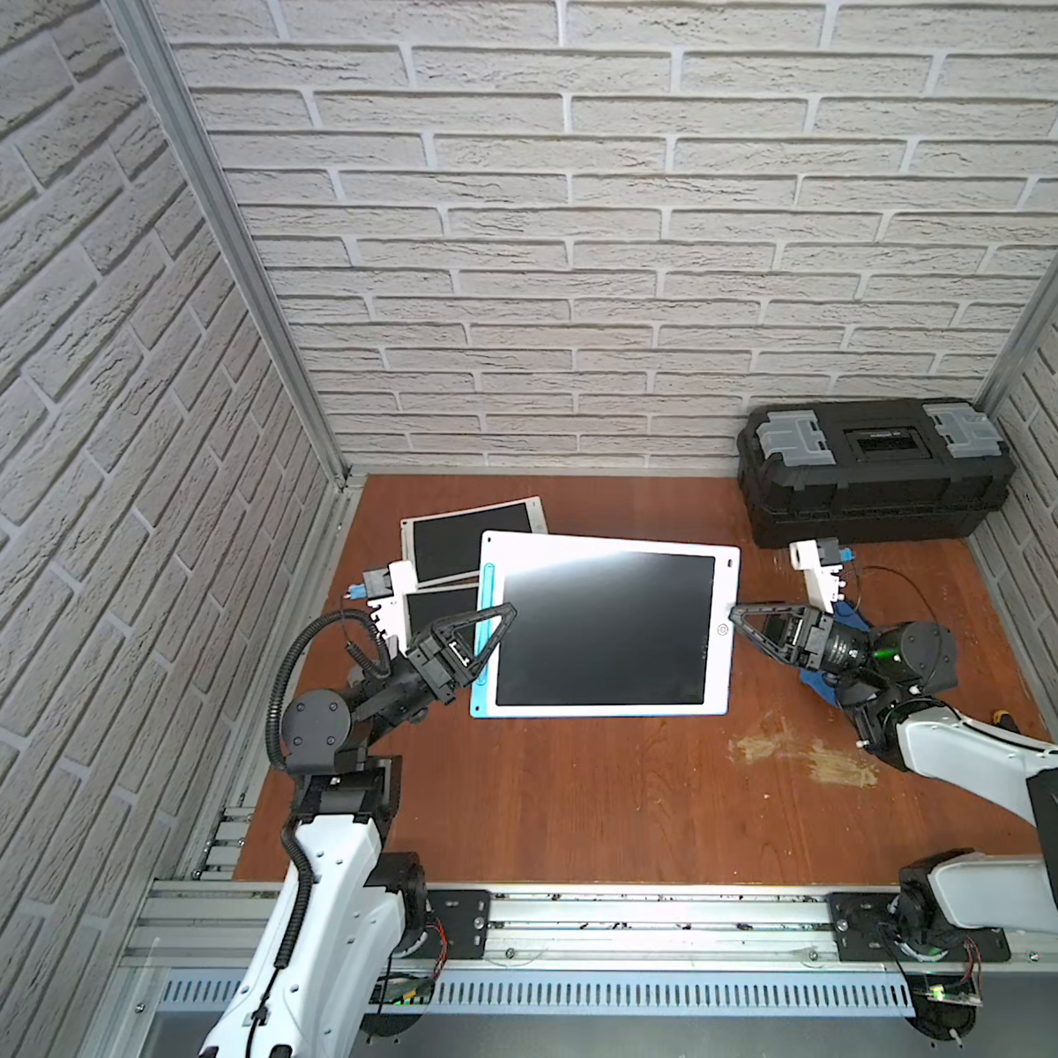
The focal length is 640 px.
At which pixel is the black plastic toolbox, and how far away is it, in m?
(891, 471), 1.030 m
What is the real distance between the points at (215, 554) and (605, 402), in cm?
65.8
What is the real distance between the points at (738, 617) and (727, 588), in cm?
4.5
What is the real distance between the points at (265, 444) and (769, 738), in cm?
89.3
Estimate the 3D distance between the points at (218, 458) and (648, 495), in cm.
69.1
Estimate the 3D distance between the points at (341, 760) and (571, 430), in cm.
79.0
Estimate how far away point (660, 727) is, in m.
0.916
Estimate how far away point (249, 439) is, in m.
0.974
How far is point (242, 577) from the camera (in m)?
0.957
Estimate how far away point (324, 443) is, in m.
1.185
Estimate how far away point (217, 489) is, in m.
0.888
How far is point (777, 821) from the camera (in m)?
0.838
